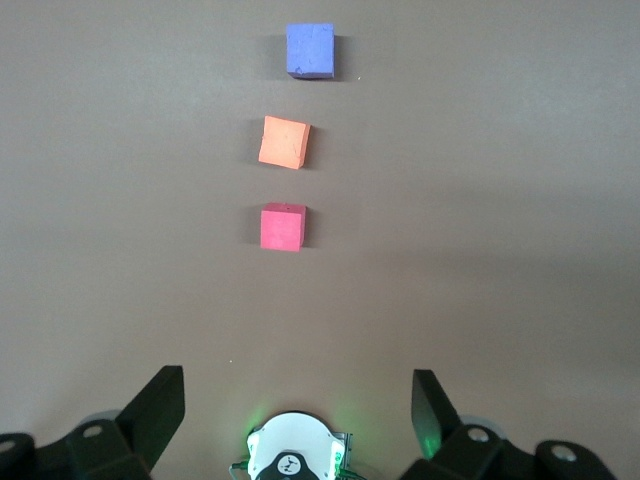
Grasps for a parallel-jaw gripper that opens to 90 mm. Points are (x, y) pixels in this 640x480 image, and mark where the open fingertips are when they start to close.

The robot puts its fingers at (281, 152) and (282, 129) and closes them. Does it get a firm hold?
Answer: No

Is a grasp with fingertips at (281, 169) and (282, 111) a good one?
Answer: Yes

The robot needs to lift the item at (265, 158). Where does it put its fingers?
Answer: [[259, 136], [312, 148]]

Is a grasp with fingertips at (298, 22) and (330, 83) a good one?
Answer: Yes

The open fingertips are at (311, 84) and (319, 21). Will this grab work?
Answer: Yes

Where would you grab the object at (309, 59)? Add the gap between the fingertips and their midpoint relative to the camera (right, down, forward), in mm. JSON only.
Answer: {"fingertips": [[283, 54], [340, 53]], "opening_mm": 80, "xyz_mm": [-15, -264, 533]}

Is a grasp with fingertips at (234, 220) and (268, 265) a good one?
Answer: No

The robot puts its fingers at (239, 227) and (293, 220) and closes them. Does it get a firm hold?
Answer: No

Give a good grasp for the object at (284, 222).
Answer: [[259, 223], [309, 228]]

